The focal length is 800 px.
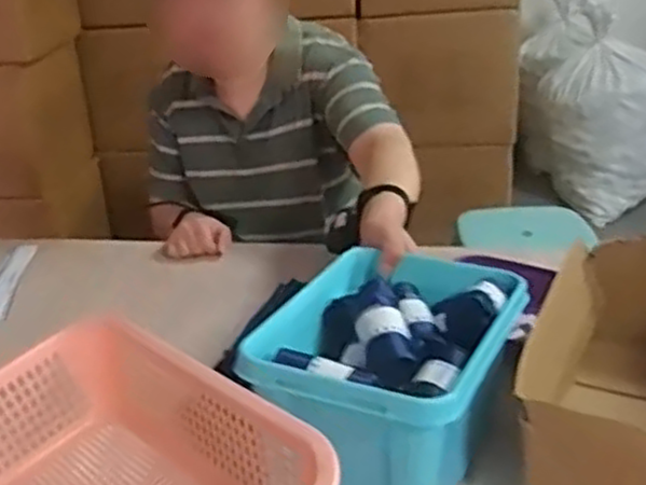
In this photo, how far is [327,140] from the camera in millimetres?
1365

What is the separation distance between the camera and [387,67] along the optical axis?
2594 millimetres

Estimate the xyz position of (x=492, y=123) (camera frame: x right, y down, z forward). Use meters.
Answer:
(0.559, -0.397, 2.759)

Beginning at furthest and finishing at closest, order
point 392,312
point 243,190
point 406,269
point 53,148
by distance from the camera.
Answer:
point 53,148, point 243,190, point 406,269, point 392,312

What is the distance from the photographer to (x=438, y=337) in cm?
76.3

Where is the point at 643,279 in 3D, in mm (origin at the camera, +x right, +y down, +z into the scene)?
(358, 43, 940)

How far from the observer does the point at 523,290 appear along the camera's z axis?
0.797 m

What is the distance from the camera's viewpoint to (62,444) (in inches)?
29.92

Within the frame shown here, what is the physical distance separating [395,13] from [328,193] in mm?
1343

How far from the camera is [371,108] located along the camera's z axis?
1229mm

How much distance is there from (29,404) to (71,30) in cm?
218.9

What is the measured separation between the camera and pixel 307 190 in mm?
1408

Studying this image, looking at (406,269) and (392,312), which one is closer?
(392,312)

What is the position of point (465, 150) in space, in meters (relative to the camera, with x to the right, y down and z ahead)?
(0.470, -0.307, 2.754)

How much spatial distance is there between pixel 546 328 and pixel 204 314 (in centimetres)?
50.3

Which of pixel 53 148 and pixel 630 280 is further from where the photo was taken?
pixel 53 148

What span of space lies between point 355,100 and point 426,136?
147.3 centimetres

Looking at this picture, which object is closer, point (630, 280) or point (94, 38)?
point (630, 280)

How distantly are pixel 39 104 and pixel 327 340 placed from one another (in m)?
1.865

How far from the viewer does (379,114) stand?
1229mm

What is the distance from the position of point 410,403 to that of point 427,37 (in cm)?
212.4

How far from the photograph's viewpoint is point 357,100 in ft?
4.048

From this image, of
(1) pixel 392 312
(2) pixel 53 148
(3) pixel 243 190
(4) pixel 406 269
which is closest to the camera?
(1) pixel 392 312
